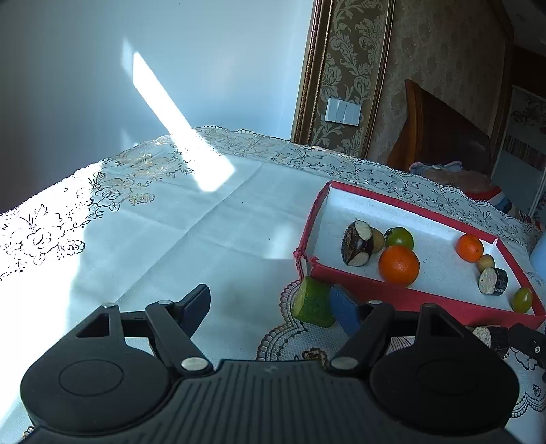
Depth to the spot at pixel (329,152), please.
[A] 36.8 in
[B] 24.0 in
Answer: B
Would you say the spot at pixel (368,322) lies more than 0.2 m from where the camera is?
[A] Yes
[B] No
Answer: B
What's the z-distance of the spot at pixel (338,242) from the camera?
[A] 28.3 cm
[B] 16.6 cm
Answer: A
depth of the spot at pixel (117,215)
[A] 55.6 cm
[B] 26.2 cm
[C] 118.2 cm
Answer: B
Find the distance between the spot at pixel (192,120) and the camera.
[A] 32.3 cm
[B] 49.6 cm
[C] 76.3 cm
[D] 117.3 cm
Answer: C
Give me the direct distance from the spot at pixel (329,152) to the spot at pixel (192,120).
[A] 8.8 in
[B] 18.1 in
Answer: B
